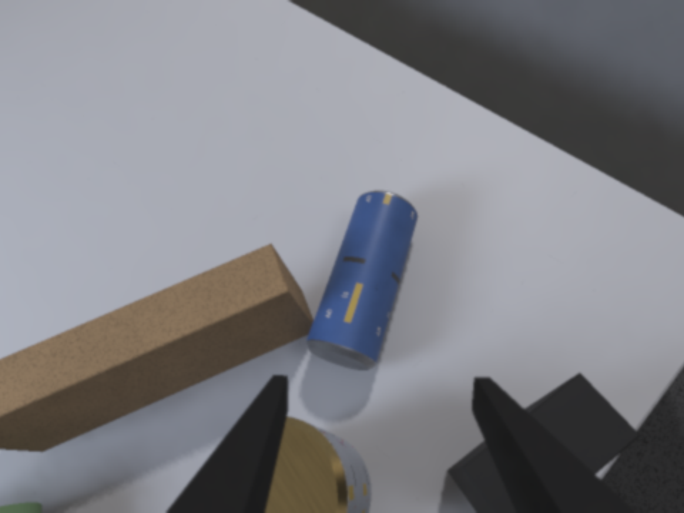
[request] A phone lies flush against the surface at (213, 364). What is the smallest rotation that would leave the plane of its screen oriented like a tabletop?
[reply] 90°
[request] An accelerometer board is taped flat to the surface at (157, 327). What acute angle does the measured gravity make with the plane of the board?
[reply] 90°
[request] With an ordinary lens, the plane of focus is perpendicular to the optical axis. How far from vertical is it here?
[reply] 61°
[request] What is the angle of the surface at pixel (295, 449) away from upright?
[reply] 90°
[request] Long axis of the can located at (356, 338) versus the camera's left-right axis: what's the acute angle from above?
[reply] 72°
